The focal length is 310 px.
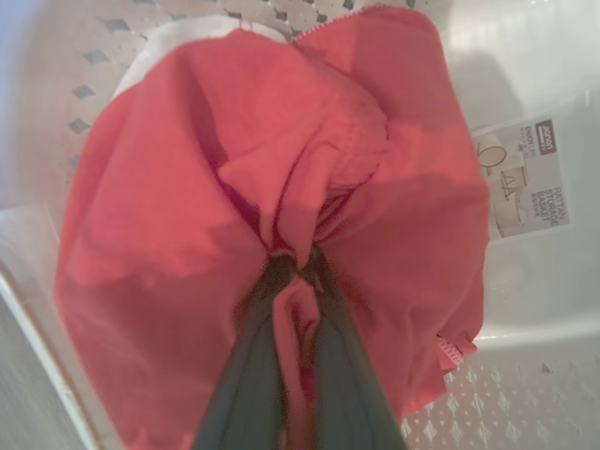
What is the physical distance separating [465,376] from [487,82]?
0.171m

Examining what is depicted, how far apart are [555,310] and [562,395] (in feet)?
0.146

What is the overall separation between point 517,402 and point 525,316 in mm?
47

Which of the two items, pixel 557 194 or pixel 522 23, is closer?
pixel 522 23

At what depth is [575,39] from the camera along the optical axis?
12.7cm

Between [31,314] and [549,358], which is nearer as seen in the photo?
[31,314]

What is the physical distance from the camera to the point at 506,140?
0.156m

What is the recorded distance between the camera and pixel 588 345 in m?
0.163

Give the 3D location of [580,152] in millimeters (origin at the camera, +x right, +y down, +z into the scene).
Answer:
(142, -37, 146)

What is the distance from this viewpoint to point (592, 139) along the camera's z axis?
0.469 ft

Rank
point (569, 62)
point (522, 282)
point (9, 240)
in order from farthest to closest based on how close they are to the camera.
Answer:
point (522, 282) > point (569, 62) > point (9, 240)

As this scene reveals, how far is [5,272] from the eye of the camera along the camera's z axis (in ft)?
0.361

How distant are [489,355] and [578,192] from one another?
10.7cm

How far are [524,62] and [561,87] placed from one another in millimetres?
23

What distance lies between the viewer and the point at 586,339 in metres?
0.165

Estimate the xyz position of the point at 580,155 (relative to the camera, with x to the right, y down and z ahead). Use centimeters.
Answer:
(14.2, -3.5, 14.6)

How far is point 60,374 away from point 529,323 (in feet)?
0.768

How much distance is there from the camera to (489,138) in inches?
6.23

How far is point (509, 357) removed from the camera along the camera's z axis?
0.181 m

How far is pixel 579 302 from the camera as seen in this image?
163 millimetres

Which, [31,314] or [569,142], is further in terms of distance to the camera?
[569,142]

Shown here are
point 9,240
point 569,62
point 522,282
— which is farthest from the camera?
point 522,282

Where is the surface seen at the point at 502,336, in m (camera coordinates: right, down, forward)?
(0.123, 0.068, 0.182)
